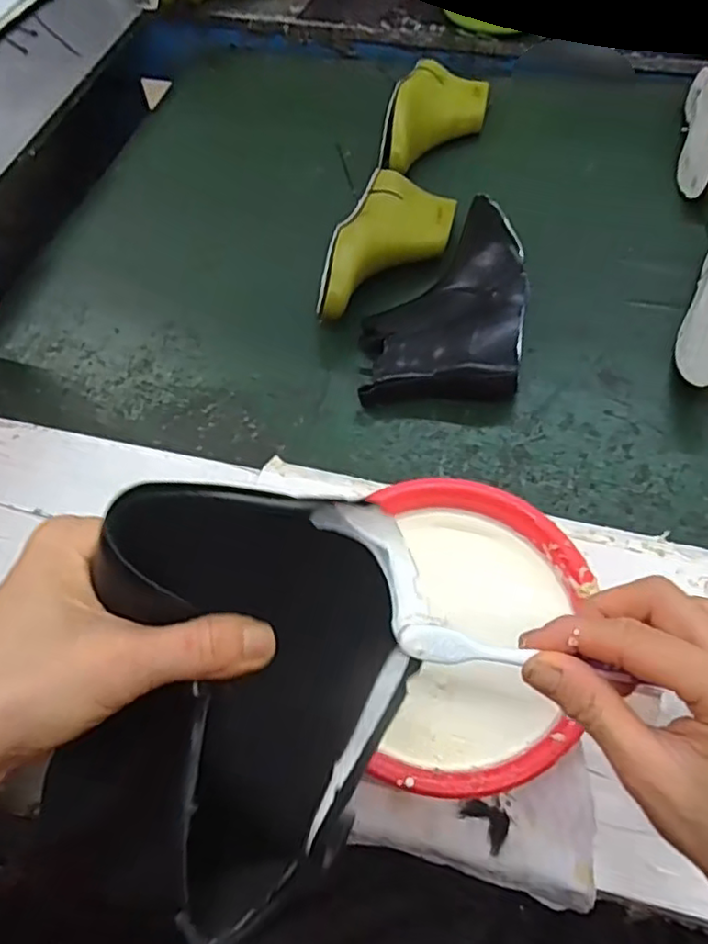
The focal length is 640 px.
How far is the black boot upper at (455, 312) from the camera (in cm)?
64.2
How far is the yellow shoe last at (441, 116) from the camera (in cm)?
79.8
